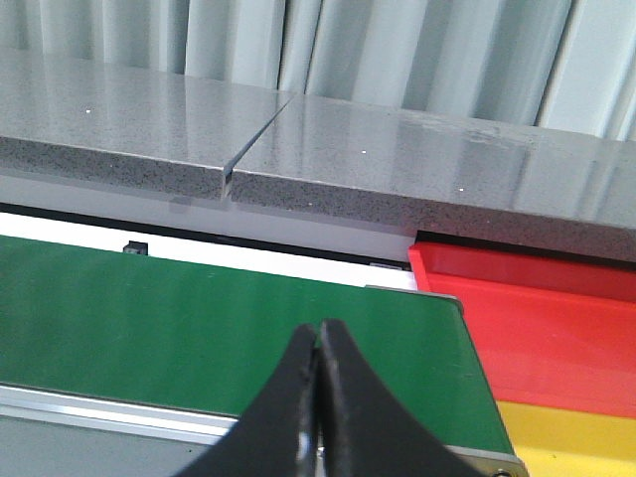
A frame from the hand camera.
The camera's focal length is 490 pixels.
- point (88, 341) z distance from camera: 29.0 centimeters
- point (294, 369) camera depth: 8.9 centimeters
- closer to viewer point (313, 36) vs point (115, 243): point (115, 243)
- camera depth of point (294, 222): 56.2 centimeters
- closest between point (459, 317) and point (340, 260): point (459, 317)
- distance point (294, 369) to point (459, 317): 30.2 centimeters
